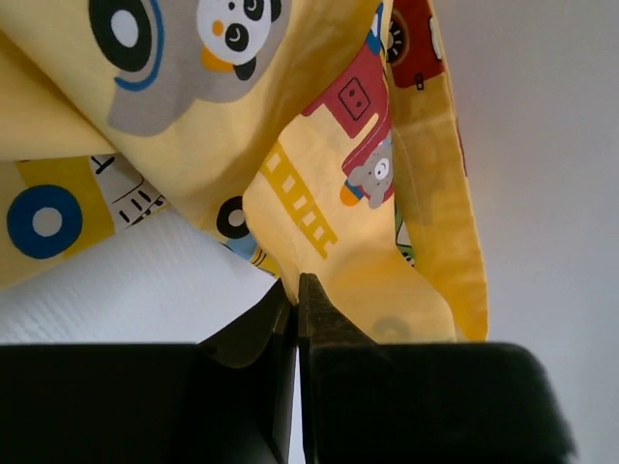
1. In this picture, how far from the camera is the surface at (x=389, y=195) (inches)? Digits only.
7
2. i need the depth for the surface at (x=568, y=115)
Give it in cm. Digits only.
17
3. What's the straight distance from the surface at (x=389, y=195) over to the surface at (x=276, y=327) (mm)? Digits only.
108
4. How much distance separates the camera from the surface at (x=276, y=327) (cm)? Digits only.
9
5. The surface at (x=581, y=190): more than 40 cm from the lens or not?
No
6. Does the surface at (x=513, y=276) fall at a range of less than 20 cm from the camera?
No
